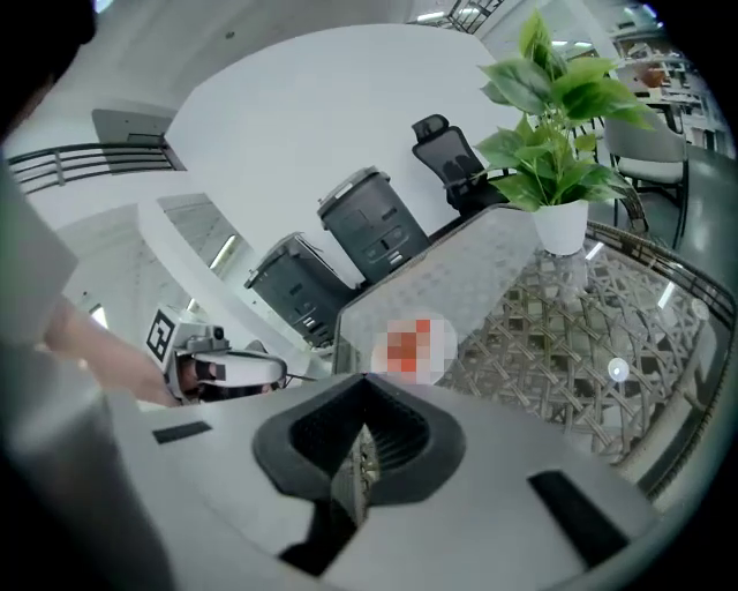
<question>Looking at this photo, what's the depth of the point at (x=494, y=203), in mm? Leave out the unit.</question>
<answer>900</answer>
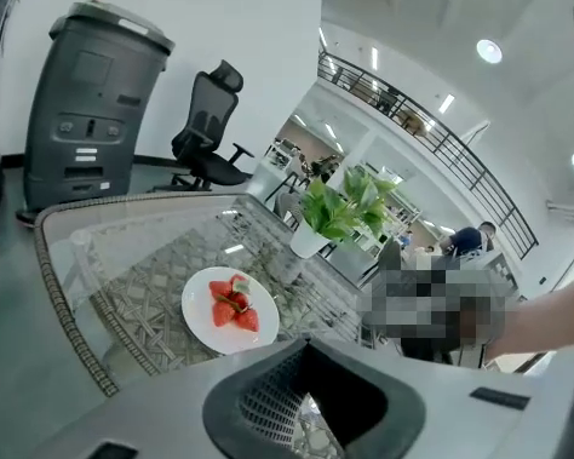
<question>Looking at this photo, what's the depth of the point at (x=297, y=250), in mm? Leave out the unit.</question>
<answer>542</answer>
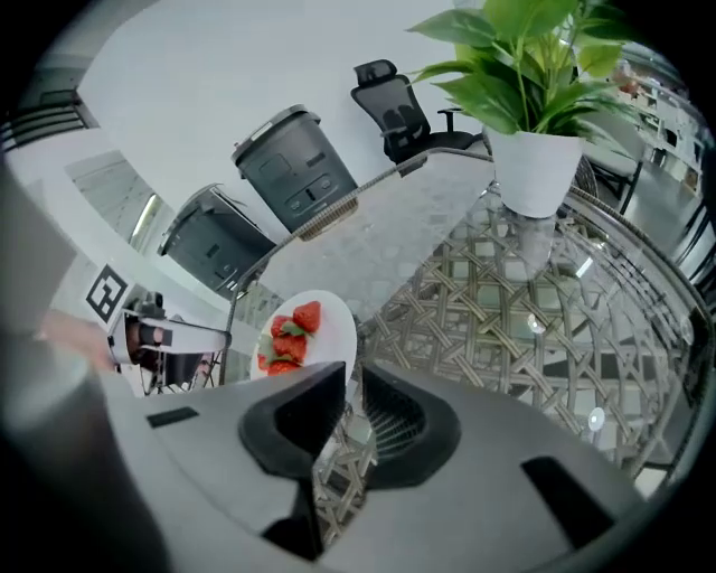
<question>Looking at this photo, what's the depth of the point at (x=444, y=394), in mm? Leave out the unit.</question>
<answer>58</answer>
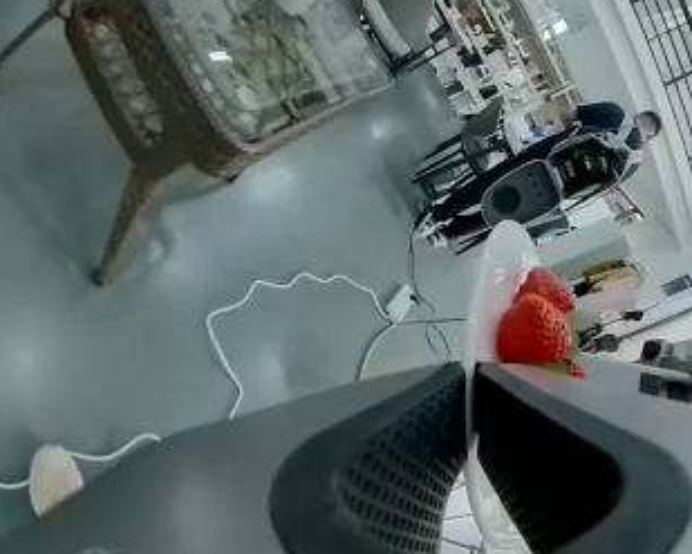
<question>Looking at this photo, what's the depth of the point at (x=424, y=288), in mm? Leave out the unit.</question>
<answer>1852</answer>
